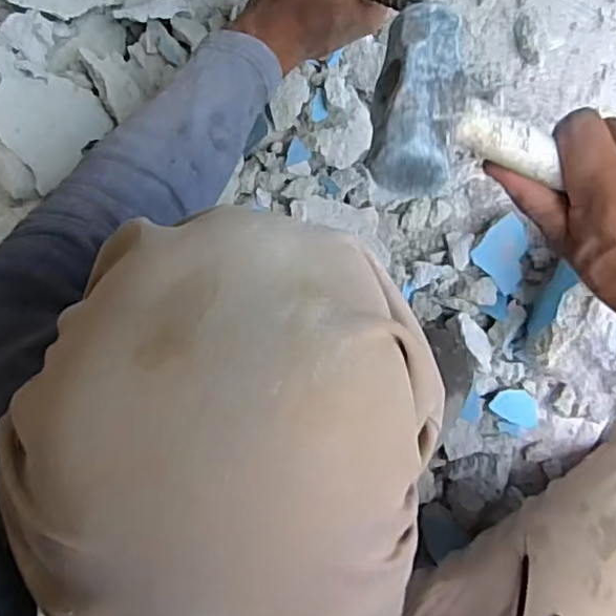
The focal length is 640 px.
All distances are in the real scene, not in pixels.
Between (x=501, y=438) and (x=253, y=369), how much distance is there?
59.9 centimetres

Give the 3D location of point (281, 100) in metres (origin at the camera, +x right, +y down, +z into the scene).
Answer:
(-0.026, -0.197, 0.586)

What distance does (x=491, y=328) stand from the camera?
26.94 inches

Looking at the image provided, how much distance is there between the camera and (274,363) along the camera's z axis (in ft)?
0.55

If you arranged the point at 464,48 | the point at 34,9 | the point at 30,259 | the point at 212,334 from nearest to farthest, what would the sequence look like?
1. the point at 212,334
2. the point at 30,259
3. the point at 34,9
4. the point at 464,48

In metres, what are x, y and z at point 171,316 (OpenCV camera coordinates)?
(-0.038, 0.002, 0.177)

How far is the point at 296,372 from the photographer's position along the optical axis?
0.17 metres

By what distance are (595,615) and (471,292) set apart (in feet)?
0.96

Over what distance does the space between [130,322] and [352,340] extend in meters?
0.06

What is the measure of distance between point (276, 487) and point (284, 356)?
1.25 inches

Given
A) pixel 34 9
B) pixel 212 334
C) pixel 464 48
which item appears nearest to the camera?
pixel 212 334

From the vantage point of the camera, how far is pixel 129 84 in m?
0.55

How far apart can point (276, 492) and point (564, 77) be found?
62.1 centimetres

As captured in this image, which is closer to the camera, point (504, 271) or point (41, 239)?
point (41, 239)

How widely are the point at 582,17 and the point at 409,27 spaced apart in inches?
16.26

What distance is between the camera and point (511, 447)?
0.71m

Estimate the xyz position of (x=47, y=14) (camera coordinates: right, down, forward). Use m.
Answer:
(-0.232, -0.262, 0.532)

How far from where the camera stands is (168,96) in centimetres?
41.5

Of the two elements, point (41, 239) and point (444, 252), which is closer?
point (41, 239)

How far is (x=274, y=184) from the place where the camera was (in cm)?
59.3

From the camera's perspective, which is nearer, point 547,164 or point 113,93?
point 547,164

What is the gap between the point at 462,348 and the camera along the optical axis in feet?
2.10

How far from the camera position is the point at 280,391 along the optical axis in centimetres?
16.5
